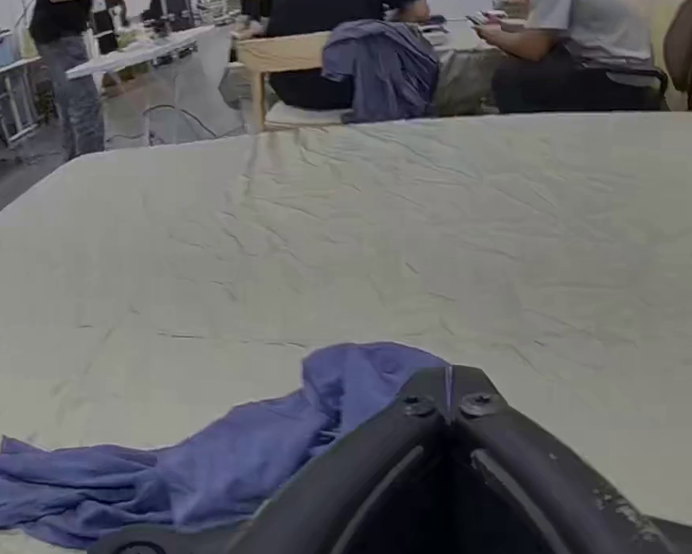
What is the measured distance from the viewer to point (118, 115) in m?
3.811

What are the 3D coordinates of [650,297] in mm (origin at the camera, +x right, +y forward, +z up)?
(354, 454, -40)

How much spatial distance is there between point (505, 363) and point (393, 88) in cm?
90.5

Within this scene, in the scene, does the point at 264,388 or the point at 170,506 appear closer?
the point at 170,506

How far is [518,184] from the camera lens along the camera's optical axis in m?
0.722

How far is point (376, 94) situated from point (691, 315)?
0.938m

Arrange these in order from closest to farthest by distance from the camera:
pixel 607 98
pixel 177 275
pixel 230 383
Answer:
pixel 230 383
pixel 177 275
pixel 607 98

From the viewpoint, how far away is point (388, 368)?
462 millimetres

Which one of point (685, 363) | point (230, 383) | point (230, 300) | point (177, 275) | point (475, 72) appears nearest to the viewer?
point (685, 363)

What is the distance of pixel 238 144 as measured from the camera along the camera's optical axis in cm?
107.9

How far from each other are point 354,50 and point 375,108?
0.163 meters

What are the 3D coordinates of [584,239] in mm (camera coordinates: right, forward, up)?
(331, 570, 43)

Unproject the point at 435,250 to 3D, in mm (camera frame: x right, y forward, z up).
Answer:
(124, 618, 35)

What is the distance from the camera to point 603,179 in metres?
0.689

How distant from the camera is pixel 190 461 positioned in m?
0.413

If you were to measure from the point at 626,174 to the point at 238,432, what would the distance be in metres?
0.740

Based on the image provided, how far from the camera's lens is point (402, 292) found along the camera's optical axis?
56.2 centimetres

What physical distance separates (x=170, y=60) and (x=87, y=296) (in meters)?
6.580

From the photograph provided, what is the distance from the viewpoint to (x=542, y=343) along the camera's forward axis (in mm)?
450

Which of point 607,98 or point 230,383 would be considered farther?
point 607,98

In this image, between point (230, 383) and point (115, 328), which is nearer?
point (230, 383)

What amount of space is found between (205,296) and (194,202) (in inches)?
12.24

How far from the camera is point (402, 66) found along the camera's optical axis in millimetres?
1117
